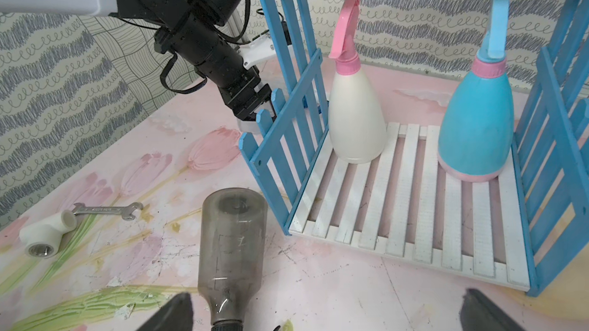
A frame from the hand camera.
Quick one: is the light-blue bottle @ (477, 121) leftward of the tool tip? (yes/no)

No

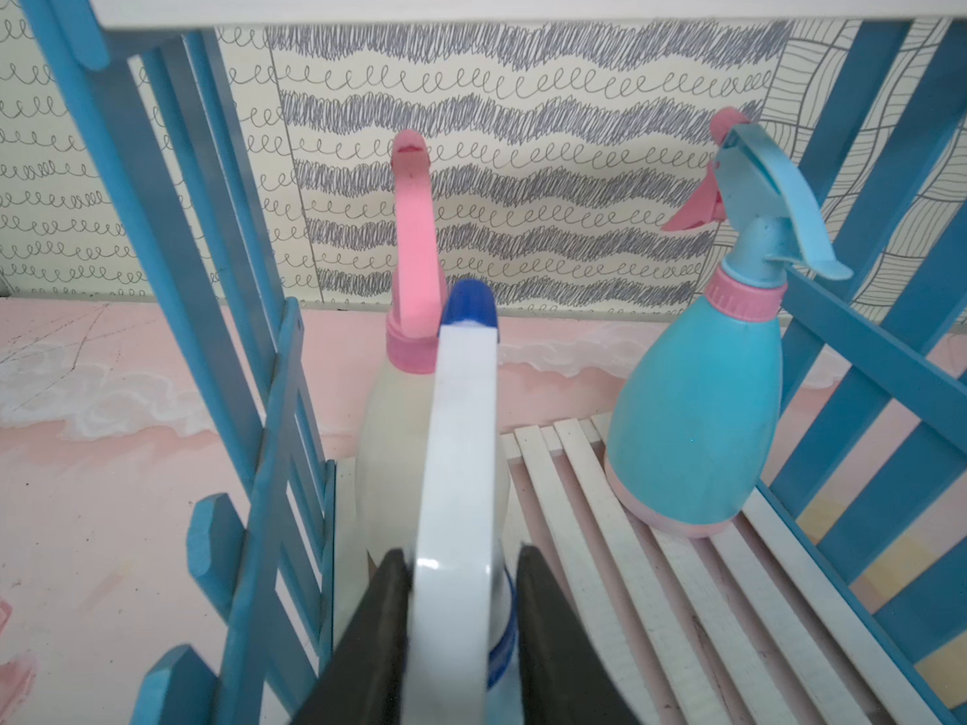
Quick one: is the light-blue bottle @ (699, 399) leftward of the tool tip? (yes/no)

No

